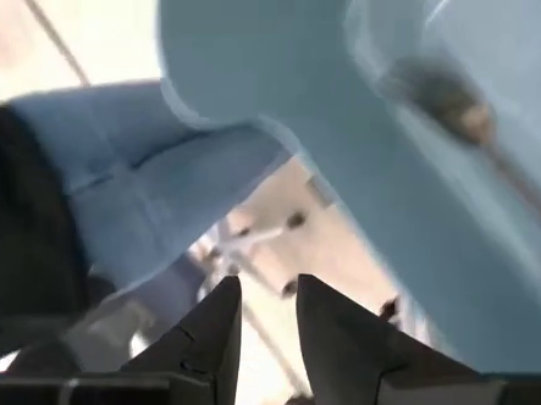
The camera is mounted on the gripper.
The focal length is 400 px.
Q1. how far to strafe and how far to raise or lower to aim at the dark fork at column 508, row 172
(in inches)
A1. 4.9 inches right, 0.4 inches up.

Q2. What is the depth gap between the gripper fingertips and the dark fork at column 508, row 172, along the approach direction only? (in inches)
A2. Around 3.7 inches.

